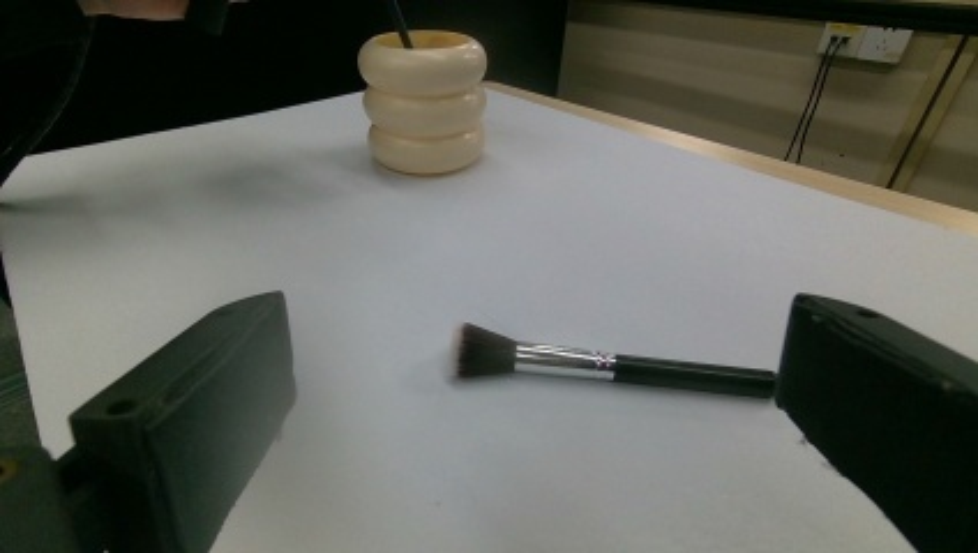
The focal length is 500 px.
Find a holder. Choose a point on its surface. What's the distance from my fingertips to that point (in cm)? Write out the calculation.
Where the fingertips would meet: at (527, 304), depth ≈ 11.2 cm
Holder: at (423, 109), depth ≈ 38.5 cm
Forward = object depth - fingertip depth = 38.5 - 11.2 = 27.3 cm
Right of the fingertips ≈ -5.9 cm
Down from the fingertips ≈ -13.4 cm
Total distance = √(forward² + right² + down²) = √(27.3² + (-5.9)² + (-13.4)²) = 31.0 cm
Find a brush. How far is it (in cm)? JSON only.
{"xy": [623, 369], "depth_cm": 23.0}
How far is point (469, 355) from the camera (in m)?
0.23
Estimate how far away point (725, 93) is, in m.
1.42
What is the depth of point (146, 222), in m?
0.35
